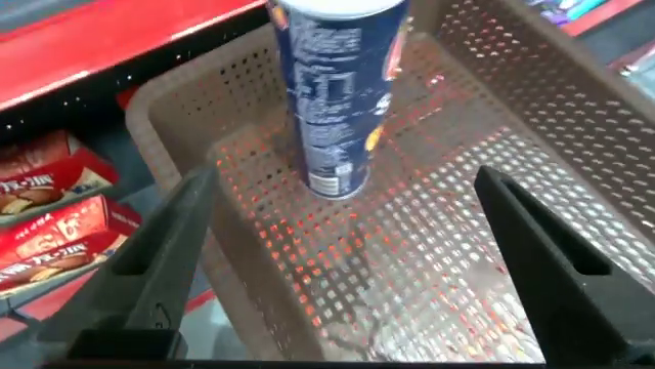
closer one (the spot at (163, 164), the spot at (547, 259)) - the spot at (547, 259)
the spot at (53, 250) compared to the spot at (234, 291), nearer - the spot at (234, 291)
range to the spot at (58, 221) - 481 millimeters
measured distance the spot at (547, 259) to the spot at (53, 250) - 605 millimeters
the spot at (104, 242)/the spot at (560, 272) closer to camera - the spot at (560, 272)
3D dist the spot at (58, 221) to the spot at (560, 272) - 602 millimeters
